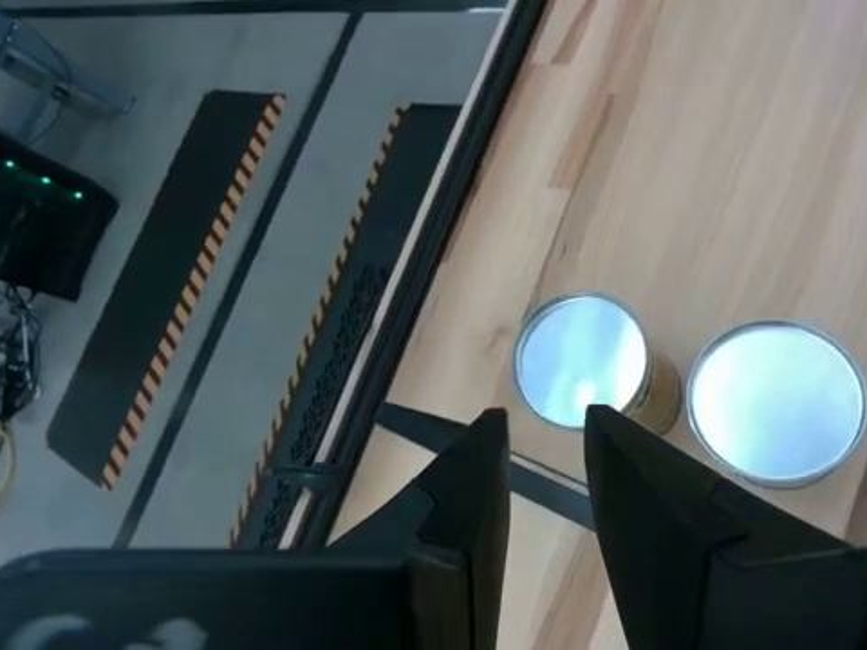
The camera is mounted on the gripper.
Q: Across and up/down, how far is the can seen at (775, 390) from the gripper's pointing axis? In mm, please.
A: 108 mm to the right / 51 mm down
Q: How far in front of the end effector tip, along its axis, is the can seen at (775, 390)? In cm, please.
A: 12.3 cm
